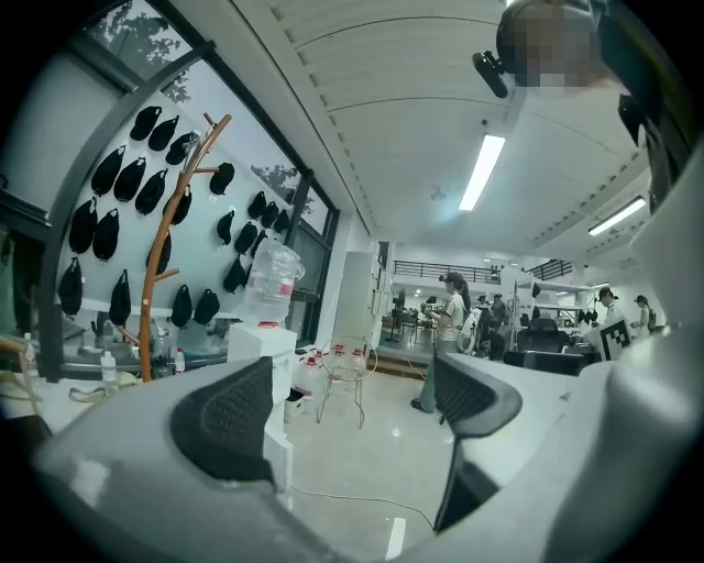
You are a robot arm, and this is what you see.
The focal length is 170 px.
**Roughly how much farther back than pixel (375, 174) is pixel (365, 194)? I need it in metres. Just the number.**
0.49

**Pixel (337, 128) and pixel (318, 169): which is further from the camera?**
pixel (318, 169)

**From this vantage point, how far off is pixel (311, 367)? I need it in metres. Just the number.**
1.39

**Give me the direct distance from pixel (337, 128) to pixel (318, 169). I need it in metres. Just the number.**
0.55

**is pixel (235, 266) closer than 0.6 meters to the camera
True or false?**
False.

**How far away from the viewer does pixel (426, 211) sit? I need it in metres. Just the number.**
2.80

